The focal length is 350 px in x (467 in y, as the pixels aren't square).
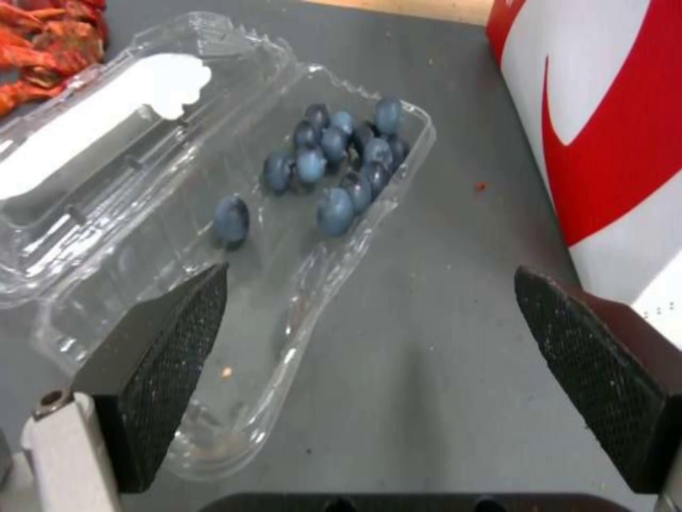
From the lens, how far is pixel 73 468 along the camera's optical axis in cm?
5.6

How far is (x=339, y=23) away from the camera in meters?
0.363

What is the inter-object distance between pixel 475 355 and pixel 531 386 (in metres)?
0.027

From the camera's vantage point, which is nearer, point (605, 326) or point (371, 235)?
point (605, 326)

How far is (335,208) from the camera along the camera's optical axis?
174mm

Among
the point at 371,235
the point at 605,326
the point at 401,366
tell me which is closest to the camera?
the point at 605,326

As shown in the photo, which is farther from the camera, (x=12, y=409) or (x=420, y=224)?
(x=420, y=224)

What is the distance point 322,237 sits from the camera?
0.655 ft

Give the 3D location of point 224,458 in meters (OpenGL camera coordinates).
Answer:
(-0.047, -0.060, -0.136)

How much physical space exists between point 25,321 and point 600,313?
0.739 ft

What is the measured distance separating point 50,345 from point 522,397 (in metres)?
0.215

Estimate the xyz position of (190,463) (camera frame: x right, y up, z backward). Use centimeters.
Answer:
(-6.0, -6.0, -13.4)

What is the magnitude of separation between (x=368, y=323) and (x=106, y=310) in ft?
0.419

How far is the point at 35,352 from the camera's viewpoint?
0.151m

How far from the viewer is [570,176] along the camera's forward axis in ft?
0.657

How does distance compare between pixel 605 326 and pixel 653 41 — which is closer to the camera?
pixel 605 326

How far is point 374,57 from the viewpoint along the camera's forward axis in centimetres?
32.7

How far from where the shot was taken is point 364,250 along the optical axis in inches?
7.78

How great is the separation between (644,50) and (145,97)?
254 millimetres

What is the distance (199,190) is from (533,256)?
20.6 cm

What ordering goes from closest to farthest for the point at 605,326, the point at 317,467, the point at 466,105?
1. the point at 605,326
2. the point at 317,467
3. the point at 466,105

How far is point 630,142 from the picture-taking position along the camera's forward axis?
162 millimetres

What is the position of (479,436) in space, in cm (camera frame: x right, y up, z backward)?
(5.9, -5.8, -14.8)
